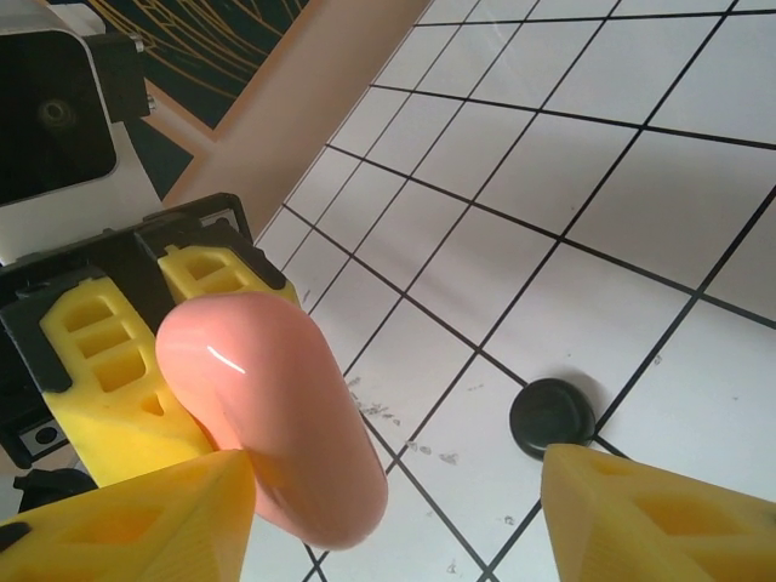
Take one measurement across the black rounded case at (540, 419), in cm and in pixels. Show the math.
Actual size: about 4.8 cm
Opposite edges: (511, 429), (589, 403)
Size in the image = sqrt((589 - 511)^2 + (429 - 403)^2) = 82 px
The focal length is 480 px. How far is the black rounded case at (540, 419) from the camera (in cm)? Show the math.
Distance from the camera = focal length * actual size / size in the image = 480 * 4.8 / 82 = 28.1 cm
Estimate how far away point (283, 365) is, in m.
0.082
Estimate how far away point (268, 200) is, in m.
0.703
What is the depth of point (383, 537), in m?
0.329
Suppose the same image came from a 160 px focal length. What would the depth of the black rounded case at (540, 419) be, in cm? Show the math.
Distance from the camera = focal length * actual size / size in the image = 160 * 4.8 / 82 = 9.4 cm
